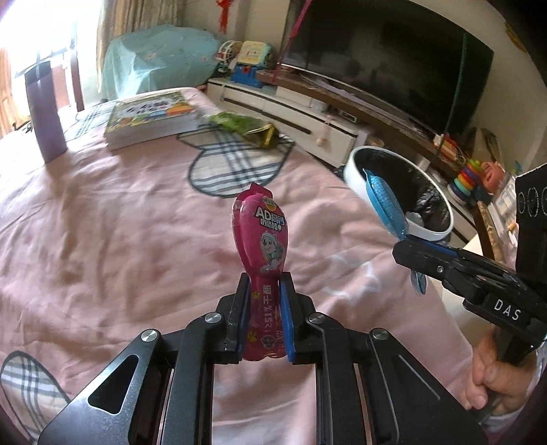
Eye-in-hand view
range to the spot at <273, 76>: 101.9 cm
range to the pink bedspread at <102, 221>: 17.2 cm
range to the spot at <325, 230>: 20.9 cm
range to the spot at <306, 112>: 102.5 cm
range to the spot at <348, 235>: 21.1 cm
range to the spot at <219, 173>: 24.5 cm
